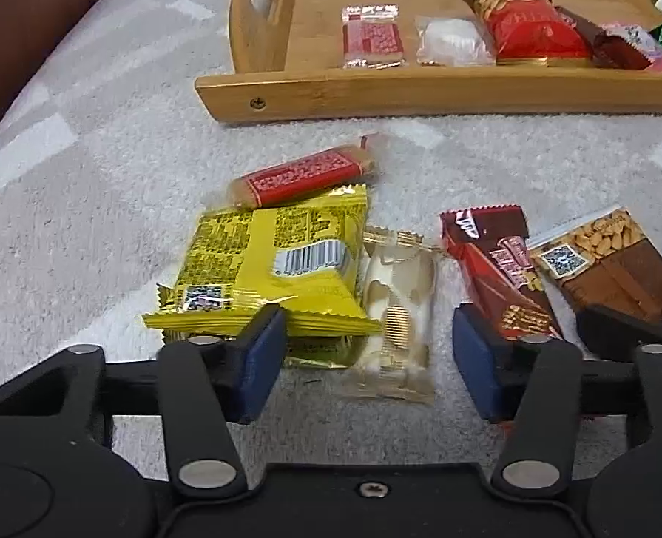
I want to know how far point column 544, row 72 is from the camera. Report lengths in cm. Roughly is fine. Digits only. 26
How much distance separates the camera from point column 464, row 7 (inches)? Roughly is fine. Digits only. 15
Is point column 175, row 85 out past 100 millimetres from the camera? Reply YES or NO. YES
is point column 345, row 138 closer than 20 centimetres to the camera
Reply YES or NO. NO
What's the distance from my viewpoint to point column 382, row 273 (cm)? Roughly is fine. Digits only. 20
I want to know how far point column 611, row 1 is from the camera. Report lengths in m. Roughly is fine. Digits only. 0.40
